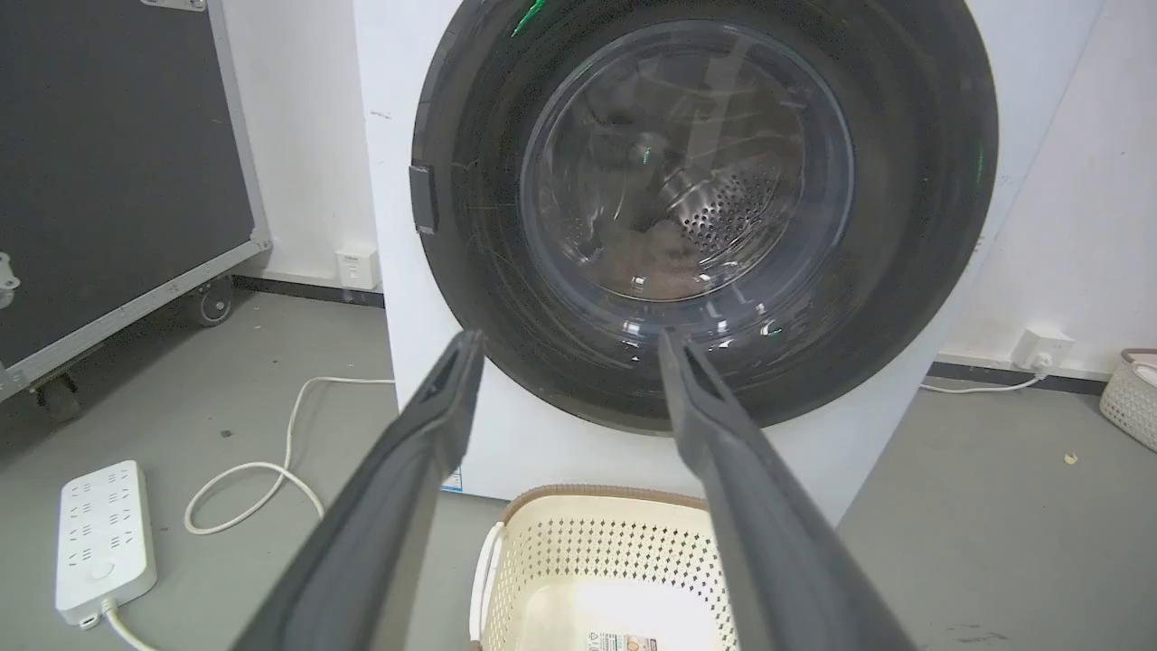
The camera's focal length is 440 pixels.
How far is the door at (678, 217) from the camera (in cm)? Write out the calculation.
Actual size ~ 46.7 cm
Endpoints: (434, 217), (983, 217)
Size in pixels = 983 - 434 = 549 px
Depth = focal length * actual size / size in pixels = 440 * 46.7 / 549 = 37.4 cm
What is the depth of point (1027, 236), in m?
0.896
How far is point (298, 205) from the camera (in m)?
1.072
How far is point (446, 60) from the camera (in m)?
0.358
